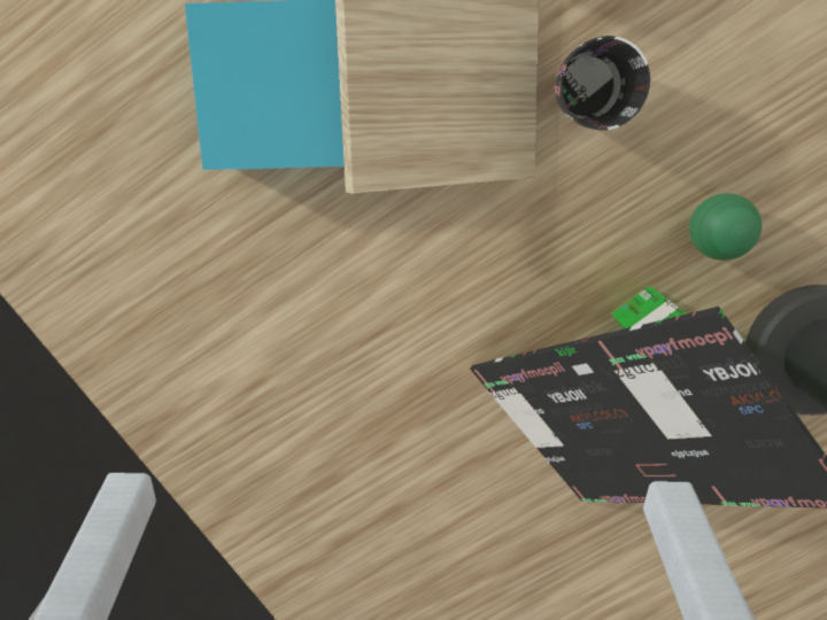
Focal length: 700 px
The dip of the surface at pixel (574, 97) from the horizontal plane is 0 deg.
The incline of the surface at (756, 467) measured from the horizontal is 48 deg.
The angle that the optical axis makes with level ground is 74 deg.
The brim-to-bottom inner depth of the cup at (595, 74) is 1.9 inches.
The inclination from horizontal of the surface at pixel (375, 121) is 29 deg.
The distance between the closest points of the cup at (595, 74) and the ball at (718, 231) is 3.2 inches.
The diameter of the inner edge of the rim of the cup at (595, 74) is 1.9 inches.
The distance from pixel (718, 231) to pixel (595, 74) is 4.9 inches.
